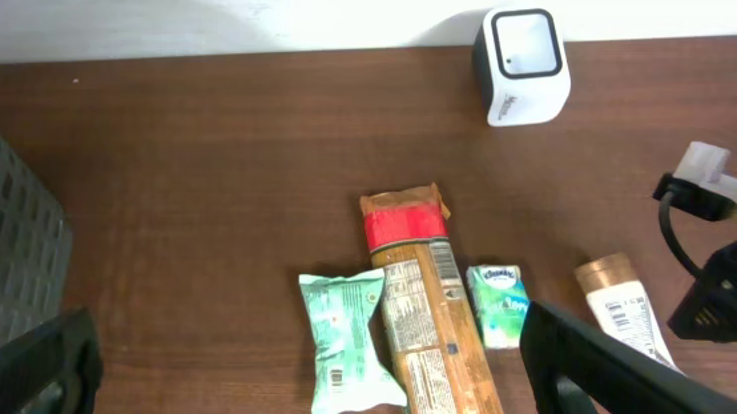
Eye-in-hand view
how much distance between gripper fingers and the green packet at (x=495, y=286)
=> 14.8in
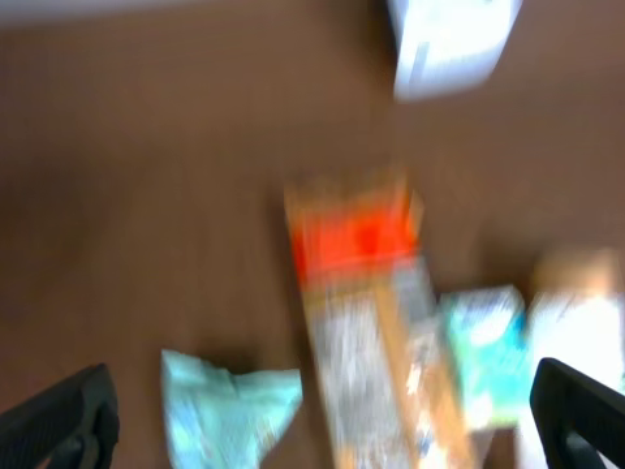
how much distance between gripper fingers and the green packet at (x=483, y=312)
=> 8.0in
